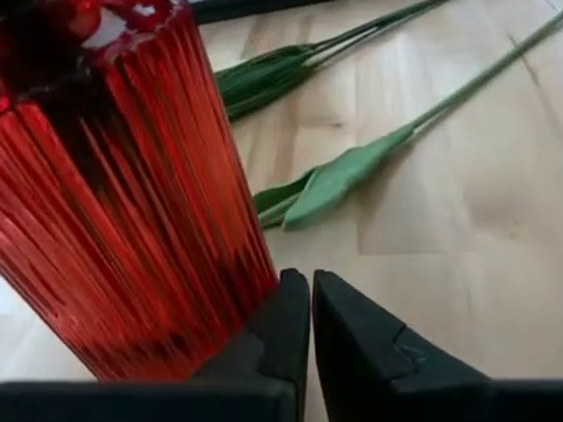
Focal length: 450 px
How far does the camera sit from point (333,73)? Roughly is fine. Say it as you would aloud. two hundred eighty-four millimetres
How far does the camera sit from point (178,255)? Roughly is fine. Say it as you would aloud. eighty-three millimetres
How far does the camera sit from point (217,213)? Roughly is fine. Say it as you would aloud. eighty-seven millimetres
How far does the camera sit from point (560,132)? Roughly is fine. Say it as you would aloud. one hundred ninety-eight millimetres
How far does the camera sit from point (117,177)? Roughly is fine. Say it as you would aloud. sixty-nine millimetres
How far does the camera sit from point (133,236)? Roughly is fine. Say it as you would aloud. seventy-six millimetres
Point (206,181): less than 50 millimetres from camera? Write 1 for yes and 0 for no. 0
